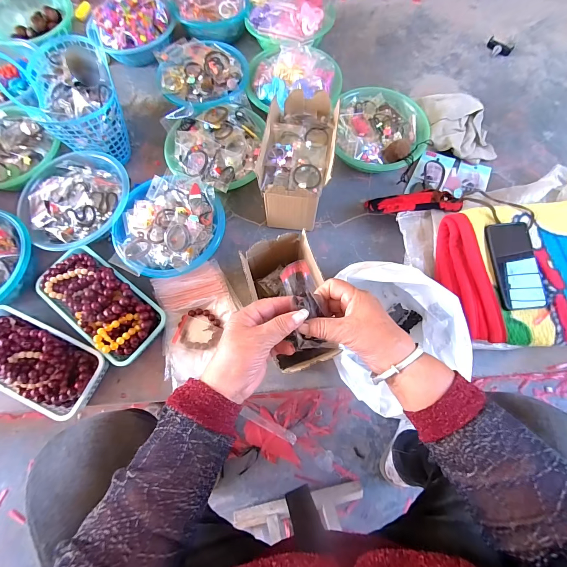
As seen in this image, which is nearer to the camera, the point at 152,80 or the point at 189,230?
the point at 189,230

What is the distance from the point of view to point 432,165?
2.395 ft

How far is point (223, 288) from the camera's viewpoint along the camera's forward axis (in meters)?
0.621

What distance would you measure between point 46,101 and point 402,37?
97.6 centimetres

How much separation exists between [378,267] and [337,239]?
165mm

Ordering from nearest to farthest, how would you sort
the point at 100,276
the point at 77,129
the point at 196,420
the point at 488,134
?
the point at 196,420 → the point at 100,276 → the point at 77,129 → the point at 488,134

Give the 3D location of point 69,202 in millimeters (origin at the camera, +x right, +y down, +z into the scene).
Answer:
(-448, -170, 621)

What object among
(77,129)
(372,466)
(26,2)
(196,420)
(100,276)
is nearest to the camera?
(196,420)

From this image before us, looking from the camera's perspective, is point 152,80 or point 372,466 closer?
point 372,466

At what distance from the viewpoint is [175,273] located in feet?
1.882

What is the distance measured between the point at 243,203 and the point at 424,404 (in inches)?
23.12

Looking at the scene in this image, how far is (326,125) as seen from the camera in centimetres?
58.1

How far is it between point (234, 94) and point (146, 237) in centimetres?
39.9

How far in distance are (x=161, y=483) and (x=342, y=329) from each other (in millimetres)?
211

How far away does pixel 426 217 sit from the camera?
64.0 cm

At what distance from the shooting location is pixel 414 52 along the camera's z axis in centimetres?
88.7

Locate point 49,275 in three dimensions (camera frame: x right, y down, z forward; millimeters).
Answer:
(-450, -16, 571)

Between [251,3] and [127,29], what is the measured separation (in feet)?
1.114

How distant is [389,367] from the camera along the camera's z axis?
28.9 cm

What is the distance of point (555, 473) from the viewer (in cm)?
25.1

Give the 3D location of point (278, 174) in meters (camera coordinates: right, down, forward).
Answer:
(-0.009, -0.198, 0.547)

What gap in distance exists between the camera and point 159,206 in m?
0.605

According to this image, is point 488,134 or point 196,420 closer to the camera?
point 196,420
